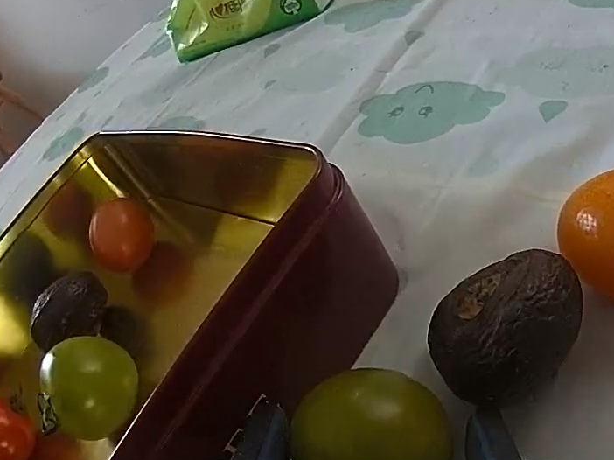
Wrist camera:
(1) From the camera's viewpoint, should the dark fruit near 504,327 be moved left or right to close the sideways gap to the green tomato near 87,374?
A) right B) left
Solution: B
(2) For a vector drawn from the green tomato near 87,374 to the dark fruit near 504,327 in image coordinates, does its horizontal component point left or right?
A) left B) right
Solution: B
